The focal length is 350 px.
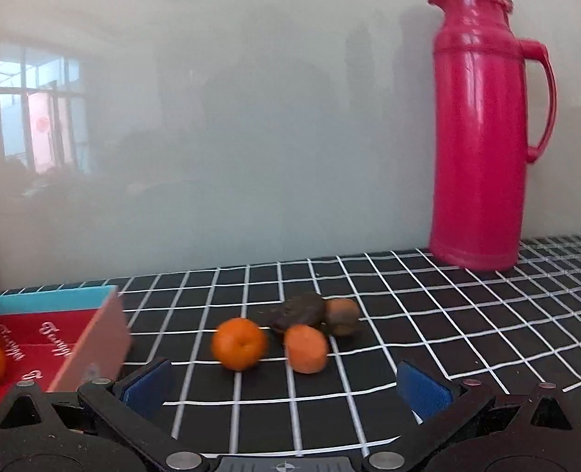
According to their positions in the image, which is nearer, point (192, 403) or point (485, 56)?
point (192, 403)

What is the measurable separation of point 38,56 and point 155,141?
25.2 centimetres

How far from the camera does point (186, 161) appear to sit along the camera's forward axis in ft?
1.418

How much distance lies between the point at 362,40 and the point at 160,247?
397 millimetres

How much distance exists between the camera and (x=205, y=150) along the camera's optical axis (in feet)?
1.416

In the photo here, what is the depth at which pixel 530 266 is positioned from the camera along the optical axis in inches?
15.30

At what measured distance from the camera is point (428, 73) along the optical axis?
42.5 centimetres

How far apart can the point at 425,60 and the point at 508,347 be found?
387mm

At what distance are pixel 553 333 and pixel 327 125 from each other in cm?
35.9

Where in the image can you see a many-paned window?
(39, 107)

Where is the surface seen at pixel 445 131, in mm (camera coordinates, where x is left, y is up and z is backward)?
(-191, 134, -386)

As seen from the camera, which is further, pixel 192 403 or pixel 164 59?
pixel 164 59

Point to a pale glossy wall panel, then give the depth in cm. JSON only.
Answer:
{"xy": [240, 121], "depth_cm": 42.6}

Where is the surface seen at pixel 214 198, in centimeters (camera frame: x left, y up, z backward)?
(9.9, 5.1, -44.9)

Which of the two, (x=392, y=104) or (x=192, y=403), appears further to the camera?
(x=392, y=104)

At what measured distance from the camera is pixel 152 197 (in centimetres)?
44.0

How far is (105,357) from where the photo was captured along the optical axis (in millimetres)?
216

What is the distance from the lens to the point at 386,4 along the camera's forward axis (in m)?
0.393

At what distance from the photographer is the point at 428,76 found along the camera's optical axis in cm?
42.6
